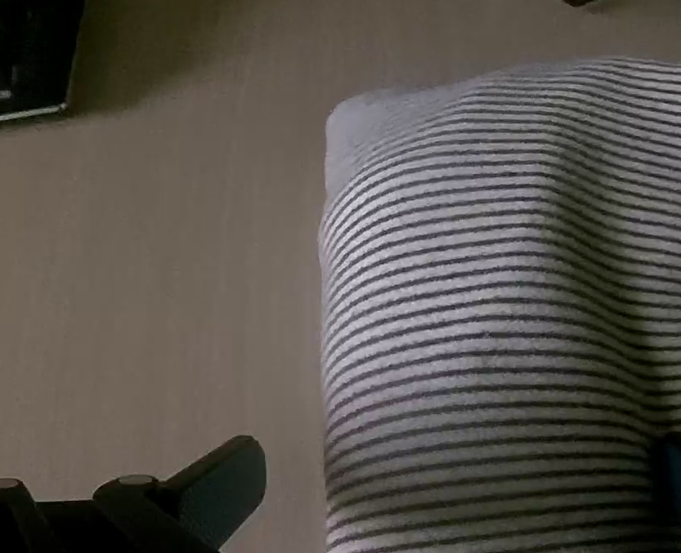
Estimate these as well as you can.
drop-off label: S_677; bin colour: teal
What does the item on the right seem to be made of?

Soft fabric

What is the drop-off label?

The drop-off label is S_677.

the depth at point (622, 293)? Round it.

Approx. 14 cm

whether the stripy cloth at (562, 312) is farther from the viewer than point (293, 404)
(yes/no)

No

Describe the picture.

A pale cloth with thin dark stripes lies on a plain tan surface, with a dark gripper finger at the lower left and a black object in the upper left corner.

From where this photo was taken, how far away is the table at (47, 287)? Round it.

Approx. 20 cm

